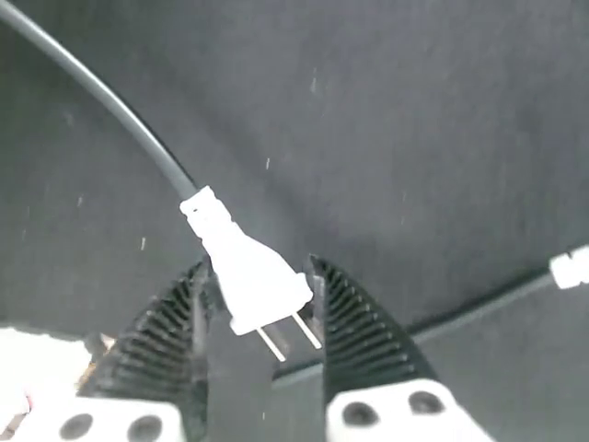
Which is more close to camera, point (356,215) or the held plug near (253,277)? Looks like the held plug near (253,277).
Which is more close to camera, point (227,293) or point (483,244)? Looks like point (227,293).
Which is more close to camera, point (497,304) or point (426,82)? Looks like point (426,82).
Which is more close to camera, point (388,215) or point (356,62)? Looks like point (356,62).
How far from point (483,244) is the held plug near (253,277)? Straight line: 0.092 m.
